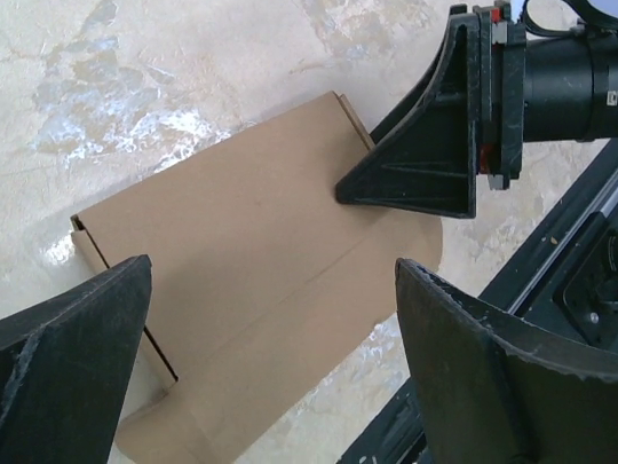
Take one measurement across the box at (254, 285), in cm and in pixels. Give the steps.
Actual size ~ 14.1 cm
Edges: (192, 157), (307, 391)
Apparent size = sqrt((307 - 192)**2 + (391 - 157)**2) = 261 px
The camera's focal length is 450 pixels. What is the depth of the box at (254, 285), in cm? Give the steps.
Depth = focal length * actual size / apparent size = 450 * 14.1 / 261 = 24.3 cm
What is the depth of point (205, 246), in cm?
23.4
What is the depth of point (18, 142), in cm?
25.4
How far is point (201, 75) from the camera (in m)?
0.313
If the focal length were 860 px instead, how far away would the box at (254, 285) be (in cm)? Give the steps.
Depth = focal length * actual size / apparent size = 860 * 14.1 / 261 = 46.5 cm
